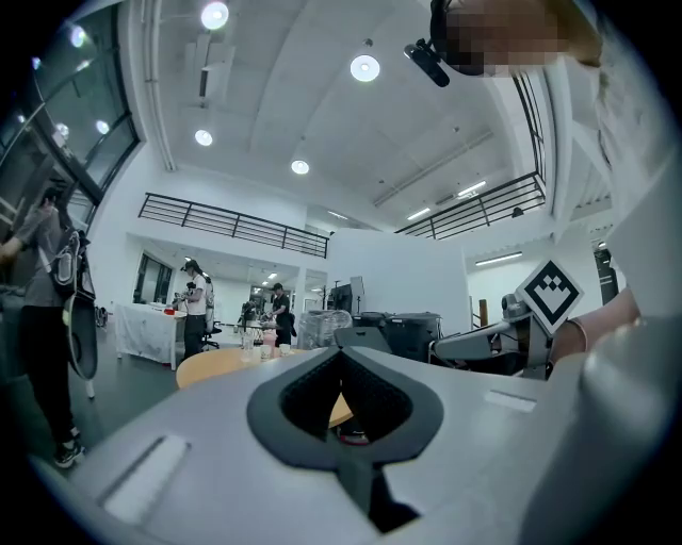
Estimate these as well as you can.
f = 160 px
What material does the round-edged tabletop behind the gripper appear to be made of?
Wood
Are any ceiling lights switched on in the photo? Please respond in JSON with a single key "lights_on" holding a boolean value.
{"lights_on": true}
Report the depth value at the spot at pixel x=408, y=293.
approximately 2.61 m
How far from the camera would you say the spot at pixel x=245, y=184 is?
approximately 4.51 m
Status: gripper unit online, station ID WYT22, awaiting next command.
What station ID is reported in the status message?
WYT22
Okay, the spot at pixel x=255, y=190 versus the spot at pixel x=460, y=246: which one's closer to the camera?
the spot at pixel x=460, y=246
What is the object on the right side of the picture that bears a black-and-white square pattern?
A fiducial marker
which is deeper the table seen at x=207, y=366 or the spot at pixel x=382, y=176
the spot at pixel x=382, y=176
